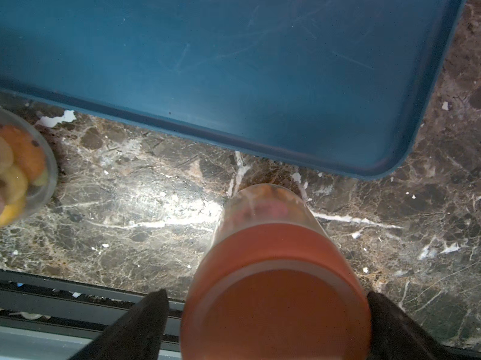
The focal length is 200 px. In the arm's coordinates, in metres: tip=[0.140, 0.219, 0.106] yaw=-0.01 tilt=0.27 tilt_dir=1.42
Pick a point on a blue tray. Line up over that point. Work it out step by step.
Blue tray: at (260, 61)
Going straight down, the gripper lands at: (266, 299)
Gap right in the picture ≈ -0.002 m
Gap up in the picture ≈ 0.125 m
Picture right, in the arm's axes = (cos(yaw), sin(yaw)) = (cos(-0.01), sin(-0.01)) = (1.000, -0.010)
Picture up, in the arm's axes = (-sin(yaw), cos(yaw)) = (0.010, 1.000)
Move = gap right * picture right + gap up * picture up = -0.002 * (1.000, -0.010) + 0.125 * (0.010, 1.000) = (-0.001, 0.125) m
New position = tip + move = (0.140, 0.219) + (-0.001, 0.125) = (0.139, 0.344) m
Length of the move = sqrt((-0.001)^2 + 0.125^2) = 0.125 m
Lined up already (within 0.02 m)? 0.125 >= 0.02, so no
